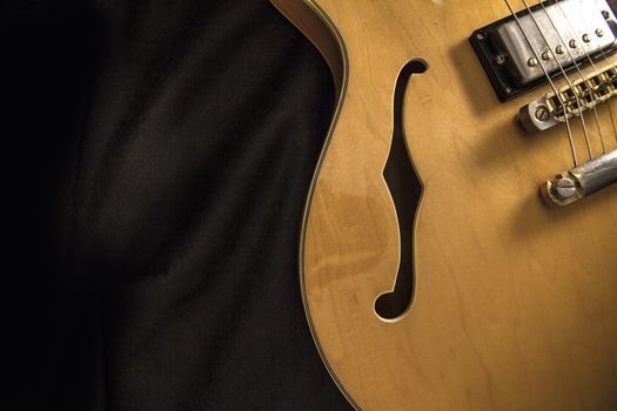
As the crow flies, the f-hole at <403, 203> to the metal hardware at <581, 181> is 11.3 cm.
Along its longest axis, the f-hole at <403, 203> measures 16.4 cm.
Seen from the camera, the metal hardware at <581, 181> lies at a depth of 58.7 cm.
The depth at the f-hole at <403, 203> is 59.3 cm.
